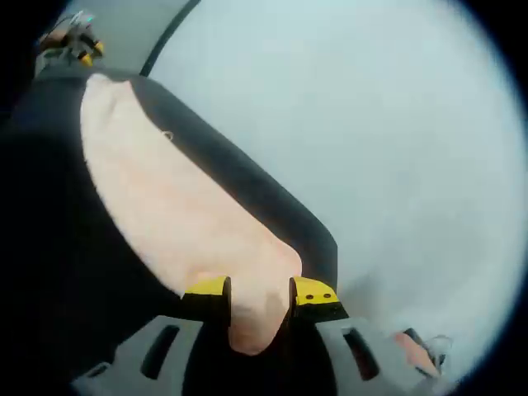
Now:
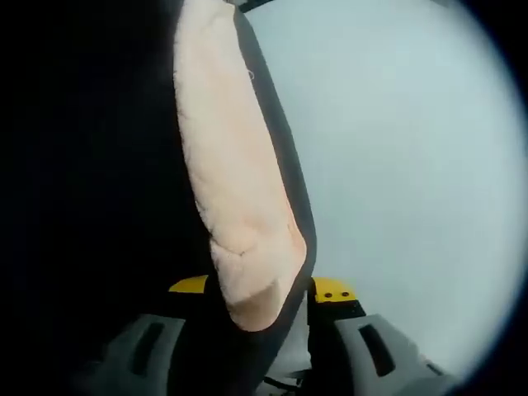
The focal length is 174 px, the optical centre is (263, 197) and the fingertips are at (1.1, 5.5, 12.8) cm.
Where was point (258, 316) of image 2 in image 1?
[253, 341]
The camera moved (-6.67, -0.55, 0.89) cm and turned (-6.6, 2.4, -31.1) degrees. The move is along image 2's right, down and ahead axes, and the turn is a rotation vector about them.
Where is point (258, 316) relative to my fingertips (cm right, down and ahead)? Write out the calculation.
Same point in image 1: (253, 341)
Lens distortion: too large to triangulate
Estimated depth ≈ 10.8 cm
Right of the camera ≈ -0.4 cm
Down from the camera ≈ 8.9 cm
From the fingertips = (right, down, depth) - fingertips = (-0.4, 8.9, 10.8) - (1.1, 5.5, 12.8) = (-1.5, 3.4, -2.0) cm
Is that point where the fingertips would close? no
